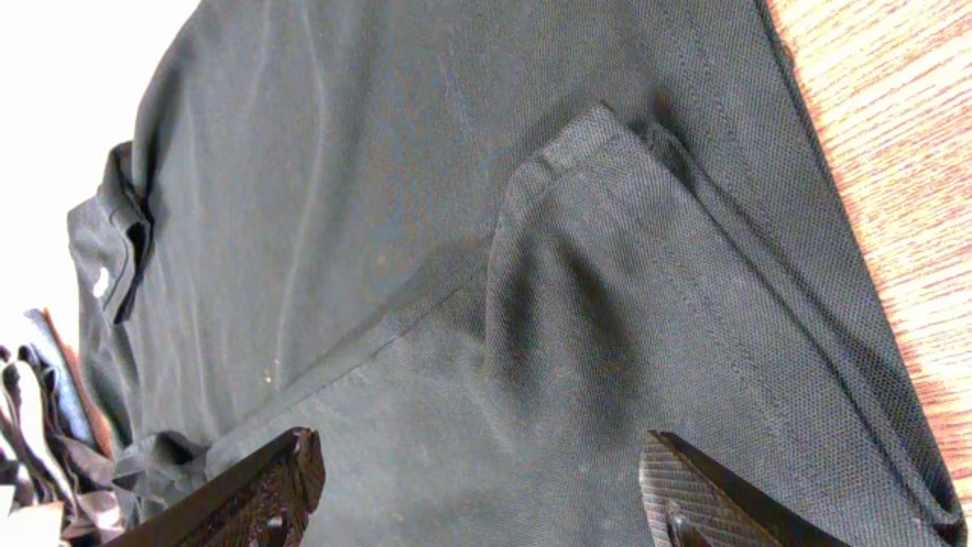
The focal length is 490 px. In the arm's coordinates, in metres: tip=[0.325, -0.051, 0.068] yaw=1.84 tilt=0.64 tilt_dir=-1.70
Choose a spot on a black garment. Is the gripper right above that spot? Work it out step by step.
Black garment: at (453, 306)
Spot straight below the gripper: (622, 342)
Offset right in the image ≈ -0.070 m
Offset up in the image ≈ 0.001 m
Image right, in the arm's axes = (cos(yaw), sin(yaw)) = (cos(1.84), sin(1.84)) = (-0.266, 0.964)
Image up, in the arm's axes = (-sin(yaw), cos(yaw)) = (-0.964, -0.266)
Move = offset right × image right + offset up × image up = -0.070 × (-0.266, 0.964) + 0.001 × (-0.964, -0.266) = (0.018, -0.068) m
Goal = tip + move = (0.325, -0.051) + (0.018, -0.068) = (0.343, -0.119) m
Distance to move = √(0.018² + (-0.068)²) = 0.070 m
Lined up (within 0.02 m)? 0.070 ≥ 0.02, so no
